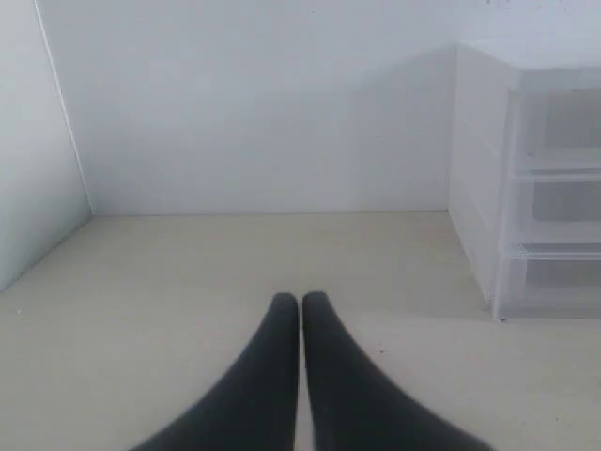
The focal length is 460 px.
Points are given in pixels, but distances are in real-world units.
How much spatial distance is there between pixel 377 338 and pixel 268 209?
0.341 metres

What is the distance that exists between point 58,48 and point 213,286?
0.419m

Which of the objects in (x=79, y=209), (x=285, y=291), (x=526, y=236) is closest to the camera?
(x=526, y=236)

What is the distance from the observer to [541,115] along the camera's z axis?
397 mm

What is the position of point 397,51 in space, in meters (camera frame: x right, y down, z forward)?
(0.130, -0.202, 0.610)

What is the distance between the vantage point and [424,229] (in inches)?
25.32

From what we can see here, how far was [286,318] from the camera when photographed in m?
0.100

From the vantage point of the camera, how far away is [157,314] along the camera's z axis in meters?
0.499

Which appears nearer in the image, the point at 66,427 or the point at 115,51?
the point at 66,427

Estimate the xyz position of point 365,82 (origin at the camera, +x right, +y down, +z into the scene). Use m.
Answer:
(0.091, -0.167, 0.632)

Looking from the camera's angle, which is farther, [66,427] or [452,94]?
[452,94]

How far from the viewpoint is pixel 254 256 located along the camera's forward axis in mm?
608

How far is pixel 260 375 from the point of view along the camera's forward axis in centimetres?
7.8

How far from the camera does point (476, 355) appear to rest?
1.343 feet

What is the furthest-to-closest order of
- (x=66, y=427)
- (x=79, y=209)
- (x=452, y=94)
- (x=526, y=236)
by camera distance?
(x=79, y=209) → (x=452, y=94) → (x=526, y=236) → (x=66, y=427)

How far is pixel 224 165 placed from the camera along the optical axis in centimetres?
71.0

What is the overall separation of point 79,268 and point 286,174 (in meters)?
0.312

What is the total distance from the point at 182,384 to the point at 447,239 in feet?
1.246

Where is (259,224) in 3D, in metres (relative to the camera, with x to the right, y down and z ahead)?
(-0.059, 0.029, 0.699)

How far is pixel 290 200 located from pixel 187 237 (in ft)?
0.544

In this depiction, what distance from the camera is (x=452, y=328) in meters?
0.445

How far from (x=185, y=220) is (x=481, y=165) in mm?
447

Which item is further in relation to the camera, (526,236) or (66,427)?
(526,236)
